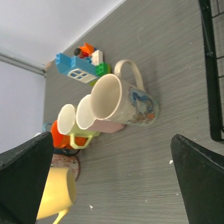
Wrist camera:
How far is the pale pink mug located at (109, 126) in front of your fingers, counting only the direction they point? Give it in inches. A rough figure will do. 8 in
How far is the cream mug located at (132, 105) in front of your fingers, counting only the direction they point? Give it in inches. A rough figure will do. 7 in
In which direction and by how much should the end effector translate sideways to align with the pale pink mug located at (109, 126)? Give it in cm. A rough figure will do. 1 cm left
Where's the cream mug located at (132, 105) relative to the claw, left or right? Right
